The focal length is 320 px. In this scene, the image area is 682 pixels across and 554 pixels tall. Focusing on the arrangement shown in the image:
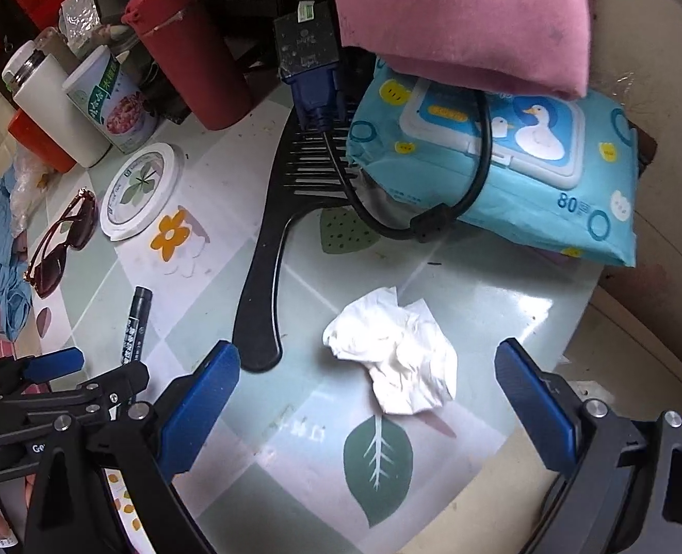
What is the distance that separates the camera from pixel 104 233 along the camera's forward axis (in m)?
0.253

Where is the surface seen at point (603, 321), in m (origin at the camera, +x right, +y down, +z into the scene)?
(0.278, 0.053, 0.252)

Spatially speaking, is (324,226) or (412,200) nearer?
(412,200)

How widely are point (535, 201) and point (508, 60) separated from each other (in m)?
0.079

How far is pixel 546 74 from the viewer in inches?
2.39

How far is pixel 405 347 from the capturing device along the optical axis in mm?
149

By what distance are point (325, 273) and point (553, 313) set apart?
0.134 metres

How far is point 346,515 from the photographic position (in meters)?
0.138

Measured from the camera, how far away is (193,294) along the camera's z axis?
20.4 centimetres

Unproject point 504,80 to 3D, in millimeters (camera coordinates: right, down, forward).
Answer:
(58, -71, 88)

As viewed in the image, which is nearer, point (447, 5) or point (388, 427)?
point (447, 5)

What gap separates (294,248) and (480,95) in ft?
0.456

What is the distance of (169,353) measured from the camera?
0.633 feet

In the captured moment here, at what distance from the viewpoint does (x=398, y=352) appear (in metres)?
0.149

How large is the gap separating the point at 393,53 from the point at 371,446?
0.577ft

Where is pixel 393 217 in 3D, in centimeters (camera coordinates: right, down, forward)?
(3.2, -3.6, 19.0)

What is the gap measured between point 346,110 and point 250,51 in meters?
0.224

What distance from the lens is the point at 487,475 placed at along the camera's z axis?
23.8 cm

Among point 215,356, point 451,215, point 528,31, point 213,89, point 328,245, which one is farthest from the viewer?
point 213,89

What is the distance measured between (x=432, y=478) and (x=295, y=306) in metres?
0.124

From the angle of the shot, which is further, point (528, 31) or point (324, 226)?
point (324, 226)

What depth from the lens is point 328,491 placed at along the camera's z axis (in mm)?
145

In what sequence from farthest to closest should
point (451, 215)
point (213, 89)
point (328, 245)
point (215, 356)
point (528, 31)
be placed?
point (213, 89) → point (328, 245) → point (451, 215) → point (215, 356) → point (528, 31)
